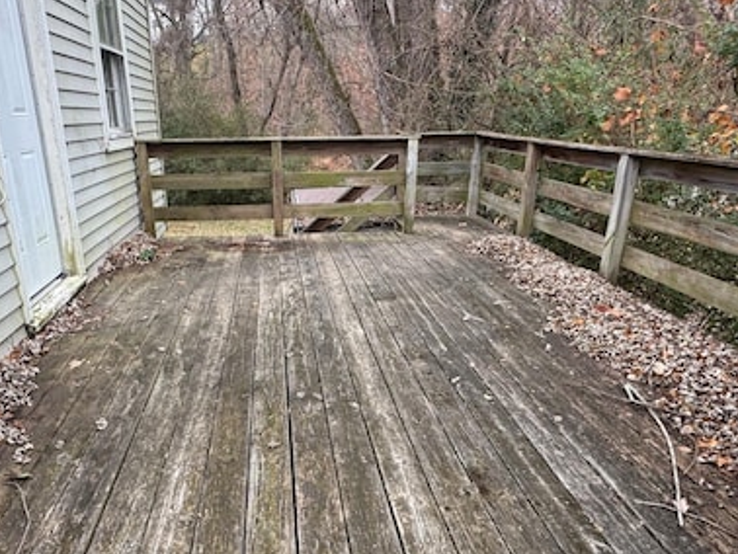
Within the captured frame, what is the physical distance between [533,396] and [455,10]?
584cm

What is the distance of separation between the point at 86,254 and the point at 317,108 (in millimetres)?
9016

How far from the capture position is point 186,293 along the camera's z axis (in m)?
3.65

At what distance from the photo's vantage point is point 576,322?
317 cm

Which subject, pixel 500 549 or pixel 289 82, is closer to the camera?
pixel 500 549

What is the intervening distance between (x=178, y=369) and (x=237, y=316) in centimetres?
73

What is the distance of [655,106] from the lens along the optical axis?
4453 millimetres

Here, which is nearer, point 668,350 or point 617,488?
point 617,488

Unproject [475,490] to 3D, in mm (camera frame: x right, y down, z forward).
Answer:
(327, 681, 1776)

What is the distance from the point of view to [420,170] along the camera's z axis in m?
5.73

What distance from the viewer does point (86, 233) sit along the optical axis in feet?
12.9

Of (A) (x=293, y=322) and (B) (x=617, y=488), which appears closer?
(B) (x=617, y=488)

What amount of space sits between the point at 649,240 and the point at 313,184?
2803mm

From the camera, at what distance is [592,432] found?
2.15 metres

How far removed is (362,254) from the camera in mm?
4753

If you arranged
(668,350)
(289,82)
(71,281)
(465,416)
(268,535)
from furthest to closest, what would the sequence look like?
(289,82), (71,281), (668,350), (465,416), (268,535)

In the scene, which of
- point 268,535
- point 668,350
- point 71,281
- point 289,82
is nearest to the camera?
point 268,535

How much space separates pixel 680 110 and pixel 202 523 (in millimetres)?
4244

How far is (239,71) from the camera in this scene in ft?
41.0

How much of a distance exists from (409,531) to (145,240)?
14.2 ft

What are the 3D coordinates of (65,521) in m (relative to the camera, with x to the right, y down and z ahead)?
(-0.91, 0.73, 1.52)

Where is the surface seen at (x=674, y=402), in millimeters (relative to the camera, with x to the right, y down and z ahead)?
(1193, 512, 2358)

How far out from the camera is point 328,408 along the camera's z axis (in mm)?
2227
